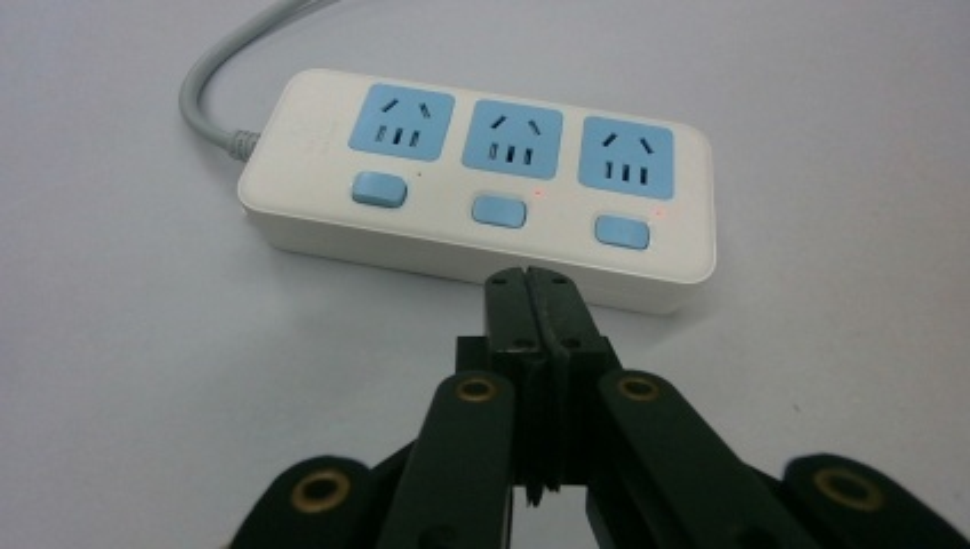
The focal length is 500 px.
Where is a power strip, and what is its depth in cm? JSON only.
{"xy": [419, 177], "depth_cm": 17.4}
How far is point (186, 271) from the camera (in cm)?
18.7
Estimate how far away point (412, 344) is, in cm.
17.7
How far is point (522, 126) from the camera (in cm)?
18.5
